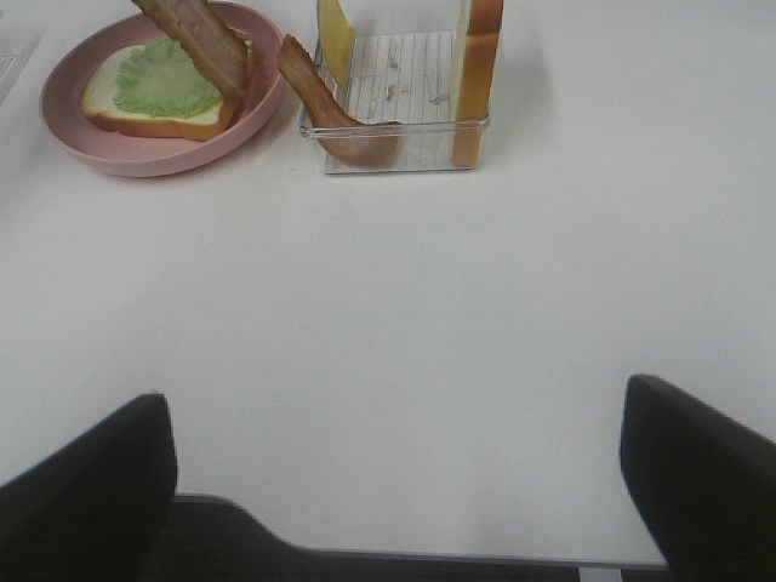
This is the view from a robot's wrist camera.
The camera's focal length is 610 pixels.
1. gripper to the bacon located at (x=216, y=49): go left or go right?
left
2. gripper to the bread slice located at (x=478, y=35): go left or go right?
right
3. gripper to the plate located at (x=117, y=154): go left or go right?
left
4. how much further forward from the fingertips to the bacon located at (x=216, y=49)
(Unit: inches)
roughly 16 in
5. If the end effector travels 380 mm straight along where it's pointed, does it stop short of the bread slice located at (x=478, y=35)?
no
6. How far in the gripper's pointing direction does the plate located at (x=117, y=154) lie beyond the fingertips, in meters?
roughly 0.39 m
